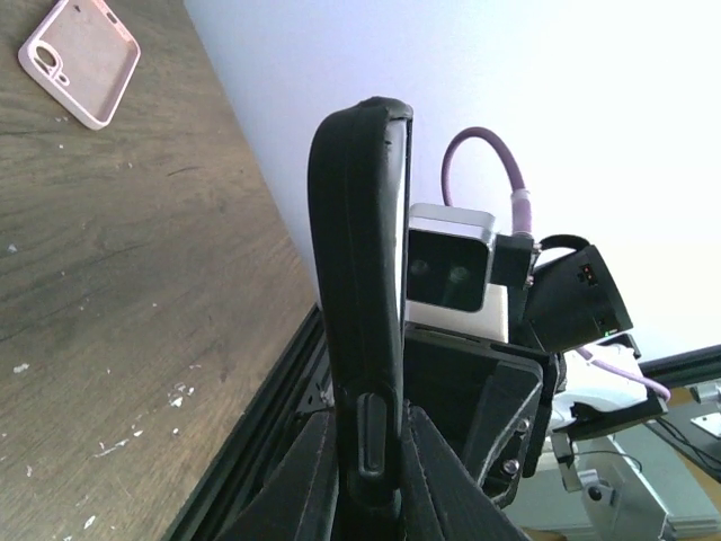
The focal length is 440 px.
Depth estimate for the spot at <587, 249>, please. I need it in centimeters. About 26.4 centimeters from the camera.
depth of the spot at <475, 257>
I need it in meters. Its depth is about 0.186 meters.
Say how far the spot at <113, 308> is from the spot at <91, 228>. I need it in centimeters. About 6.6 centimeters, straight-line.
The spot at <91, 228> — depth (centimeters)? Looks like 34.8 centimeters.
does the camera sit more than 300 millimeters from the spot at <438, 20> Yep.
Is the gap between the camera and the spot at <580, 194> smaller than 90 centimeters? Yep.
